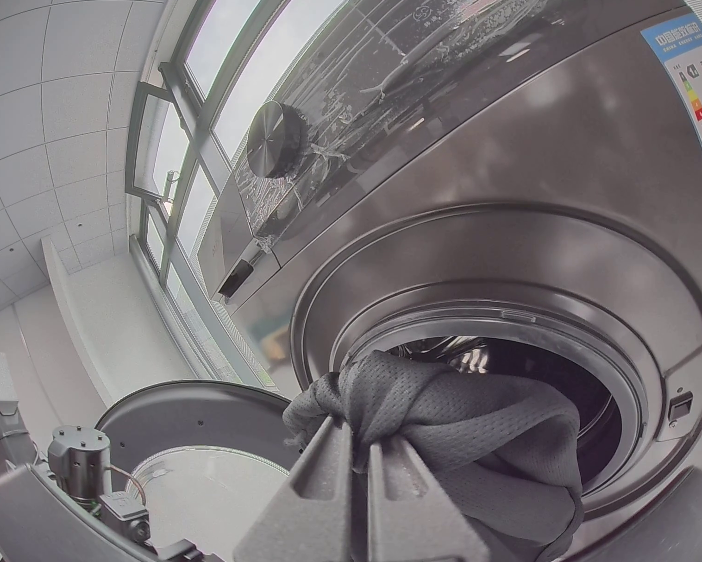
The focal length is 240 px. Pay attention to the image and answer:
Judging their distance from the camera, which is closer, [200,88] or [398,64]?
[398,64]

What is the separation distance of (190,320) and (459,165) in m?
3.609

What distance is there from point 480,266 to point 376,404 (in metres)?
0.109

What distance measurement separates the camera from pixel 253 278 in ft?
0.887

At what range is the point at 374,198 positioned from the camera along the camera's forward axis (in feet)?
0.492

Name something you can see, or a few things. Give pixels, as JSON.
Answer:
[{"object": "garment", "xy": [464, 424]}]

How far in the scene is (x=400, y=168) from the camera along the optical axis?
132 mm

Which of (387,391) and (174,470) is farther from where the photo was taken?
(174,470)

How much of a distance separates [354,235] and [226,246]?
0.591 ft

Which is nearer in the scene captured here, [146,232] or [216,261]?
[216,261]

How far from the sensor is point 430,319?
0.170 m

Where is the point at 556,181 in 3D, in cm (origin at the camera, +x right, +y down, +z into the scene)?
(10.2, -4.9, 9.1)

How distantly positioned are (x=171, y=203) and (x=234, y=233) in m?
2.563

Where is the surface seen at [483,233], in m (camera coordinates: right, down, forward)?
(0.077, -0.027, 0.127)

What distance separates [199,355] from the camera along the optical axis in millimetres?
2920

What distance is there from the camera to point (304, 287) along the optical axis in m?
0.227

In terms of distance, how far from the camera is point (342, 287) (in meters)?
0.209

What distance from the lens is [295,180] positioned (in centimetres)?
17.0
